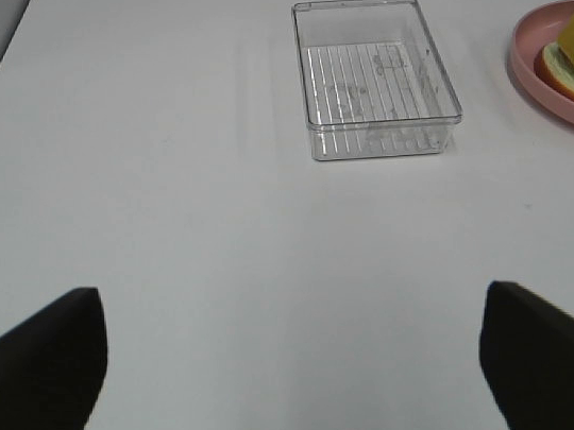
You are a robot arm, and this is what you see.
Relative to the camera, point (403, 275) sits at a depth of 405 millimetres.
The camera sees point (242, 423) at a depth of 343 millimetres.
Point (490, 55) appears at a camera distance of 566 millimetres.
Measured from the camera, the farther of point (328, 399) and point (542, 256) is point (542, 256).
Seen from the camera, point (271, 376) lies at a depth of 361 millimetres.
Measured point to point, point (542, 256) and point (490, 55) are 258 millimetres apart.
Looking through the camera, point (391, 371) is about 361 millimetres away.
